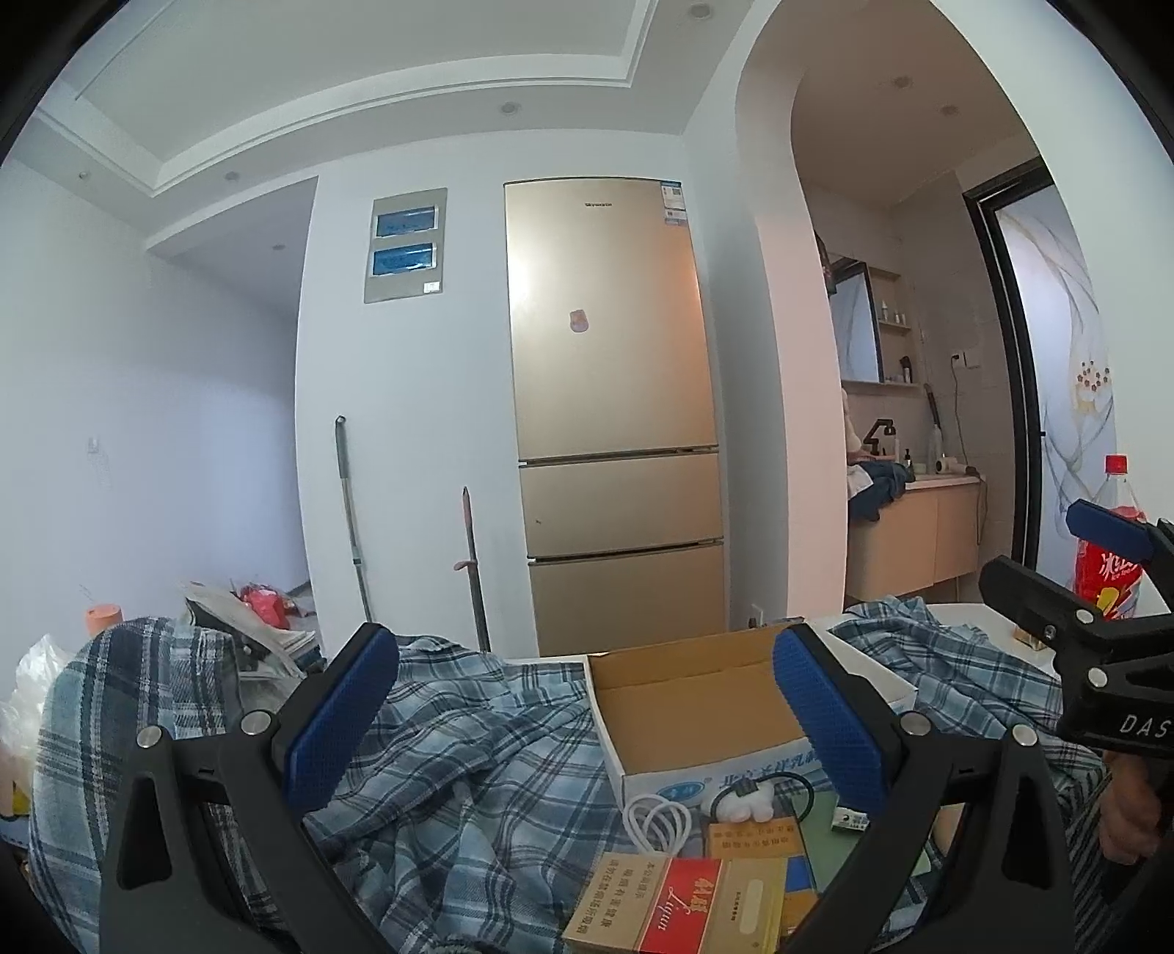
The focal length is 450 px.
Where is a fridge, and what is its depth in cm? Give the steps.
Position in the image: (613, 395)
Edges: (517, 420), (713, 404)
Size in pixels = √((713 - 517)² + (420 - 404)²) = 197 px
Physical size ≈ 51.1 cm
Distance = focal length × physical size / size in pixels = 450 × 51.1 / 197 = 116.7 cm
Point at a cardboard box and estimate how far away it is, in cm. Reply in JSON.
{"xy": [690, 717], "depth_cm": 34.2}
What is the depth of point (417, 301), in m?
1.527
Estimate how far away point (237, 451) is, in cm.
247.6
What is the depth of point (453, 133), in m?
1.454
